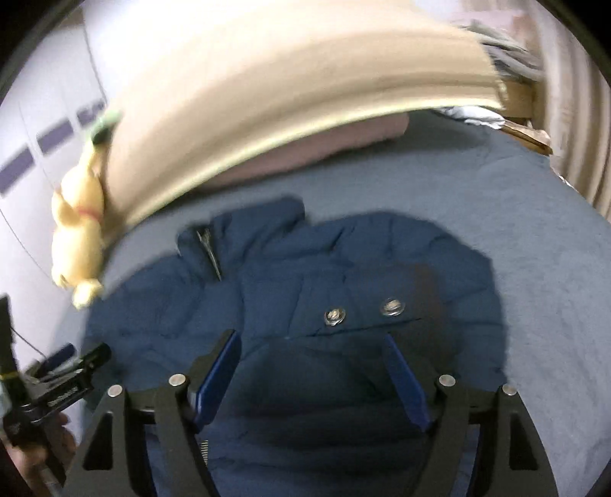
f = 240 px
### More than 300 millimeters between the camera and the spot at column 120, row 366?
No.

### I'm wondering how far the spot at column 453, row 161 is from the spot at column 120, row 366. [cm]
Best guess: 60.7 centimeters.

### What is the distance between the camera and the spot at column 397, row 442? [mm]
Approximately 100 millimeters.

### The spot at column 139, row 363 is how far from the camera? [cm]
Around 18.1 centimeters.

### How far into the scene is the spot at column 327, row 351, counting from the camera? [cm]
15.3 centimeters.

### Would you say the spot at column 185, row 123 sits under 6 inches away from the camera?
No.

